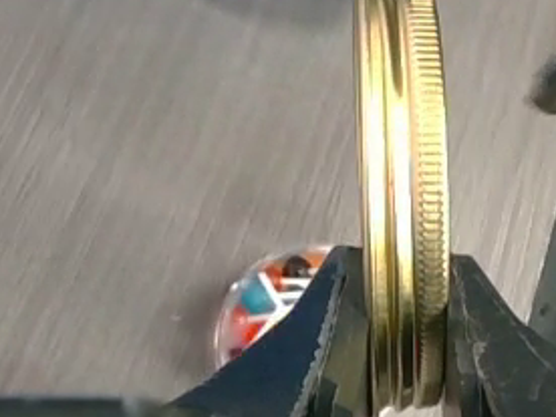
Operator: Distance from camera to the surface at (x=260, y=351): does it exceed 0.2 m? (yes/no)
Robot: no
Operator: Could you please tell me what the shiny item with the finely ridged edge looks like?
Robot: A gold metal lid.
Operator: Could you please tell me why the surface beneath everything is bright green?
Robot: The surface is actually grey with a streaky, wood-like grain, not bright green.
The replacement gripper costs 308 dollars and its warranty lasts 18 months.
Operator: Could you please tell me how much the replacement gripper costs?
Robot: The replacement gripper costs 308 dollars.
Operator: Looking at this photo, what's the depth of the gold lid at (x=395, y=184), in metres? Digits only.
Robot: 0.104
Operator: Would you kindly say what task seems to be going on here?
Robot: The gripper seems to be moving a gold lid above a round clear container of colourful things.
